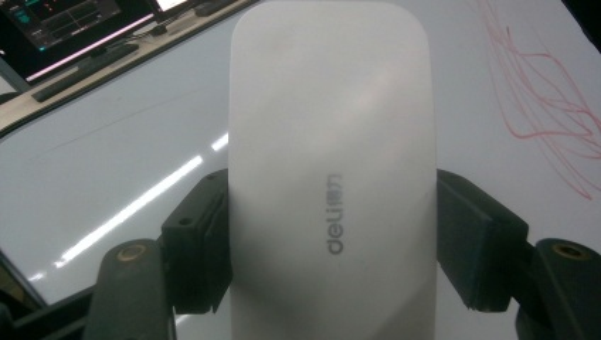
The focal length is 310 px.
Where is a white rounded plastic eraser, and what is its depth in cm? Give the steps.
Position in the image: (332, 145)
Opposite edges: (230, 170), (435, 170)
Size in the image = 435 - 230 = 205 px
Physical size ≈ 6.0 cm
Distance = focal length × physical size / size in the image = 310 × 6.0 / 205 = 9.1 cm
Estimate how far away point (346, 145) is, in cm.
9.0
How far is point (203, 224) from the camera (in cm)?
7.0
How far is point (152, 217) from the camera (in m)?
0.148
